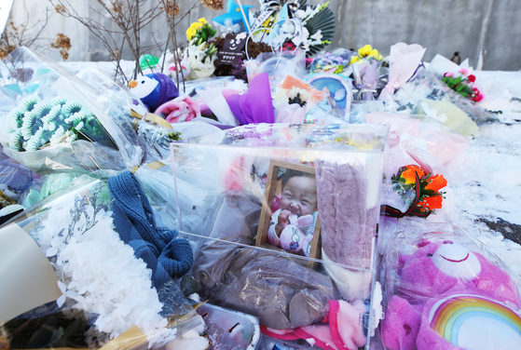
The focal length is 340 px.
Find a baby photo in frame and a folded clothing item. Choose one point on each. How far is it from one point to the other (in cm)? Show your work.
Baby photo in frame: at (290, 210), depth ≈ 66.2 cm
Folded clothing item: at (256, 272), depth ≈ 65.6 cm
Gap across the image ≈ 13.3 cm
Depth gap = 66.2 - 65.6 = 0.6 cm
Total distance = √(gap across the image² + depth gap²) = √(13.3² + 0.6²) = 13.3 cm
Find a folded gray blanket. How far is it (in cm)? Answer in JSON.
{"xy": [345, 213], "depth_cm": 59.5}
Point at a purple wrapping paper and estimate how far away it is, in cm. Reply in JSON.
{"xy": [253, 102], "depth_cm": 122.5}
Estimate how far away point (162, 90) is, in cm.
137.4
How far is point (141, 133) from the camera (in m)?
0.986
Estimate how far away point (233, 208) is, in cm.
74.4
